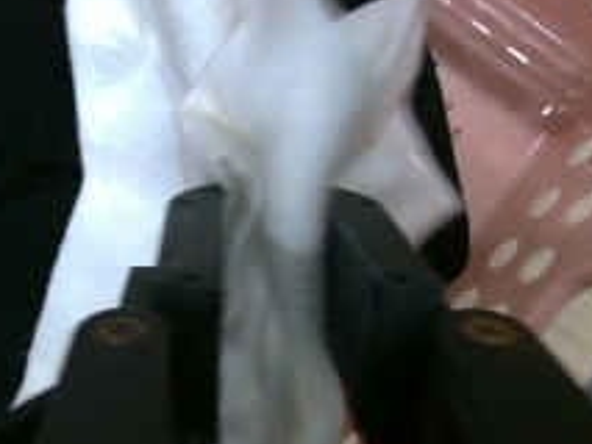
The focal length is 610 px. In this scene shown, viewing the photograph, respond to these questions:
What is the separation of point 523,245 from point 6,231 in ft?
0.39

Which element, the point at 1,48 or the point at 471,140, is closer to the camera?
the point at 1,48

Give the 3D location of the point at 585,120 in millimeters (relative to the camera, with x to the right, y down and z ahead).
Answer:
(71, -25, 159)

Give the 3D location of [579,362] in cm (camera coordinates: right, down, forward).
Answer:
(4.6, 2.3, 10.6)

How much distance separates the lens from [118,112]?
118 mm

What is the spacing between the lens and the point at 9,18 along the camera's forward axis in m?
0.13

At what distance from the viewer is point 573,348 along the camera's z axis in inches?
4.32

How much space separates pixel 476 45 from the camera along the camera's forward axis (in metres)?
0.17

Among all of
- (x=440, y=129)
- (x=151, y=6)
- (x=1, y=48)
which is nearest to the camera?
(x=151, y=6)

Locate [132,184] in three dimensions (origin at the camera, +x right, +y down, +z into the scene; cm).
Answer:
(-3.4, -0.8, 11.9)

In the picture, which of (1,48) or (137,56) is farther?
(1,48)

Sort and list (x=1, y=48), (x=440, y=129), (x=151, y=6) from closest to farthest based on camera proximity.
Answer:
1. (x=151, y=6)
2. (x=1, y=48)
3. (x=440, y=129)

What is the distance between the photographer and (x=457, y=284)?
160 mm

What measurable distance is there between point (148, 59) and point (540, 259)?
91 millimetres

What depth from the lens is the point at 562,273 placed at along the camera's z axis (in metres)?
0.12

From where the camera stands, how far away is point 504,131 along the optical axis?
170 millimetres

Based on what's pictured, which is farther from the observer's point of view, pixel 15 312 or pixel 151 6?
pixel 15 312

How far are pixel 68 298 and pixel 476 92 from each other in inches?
4.64

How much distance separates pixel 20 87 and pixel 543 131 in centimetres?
13.4

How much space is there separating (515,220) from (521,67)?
0.04 meters

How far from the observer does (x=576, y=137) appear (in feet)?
0.52

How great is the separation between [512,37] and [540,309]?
0.08 meters

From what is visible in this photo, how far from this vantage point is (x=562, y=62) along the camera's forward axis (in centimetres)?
16.6
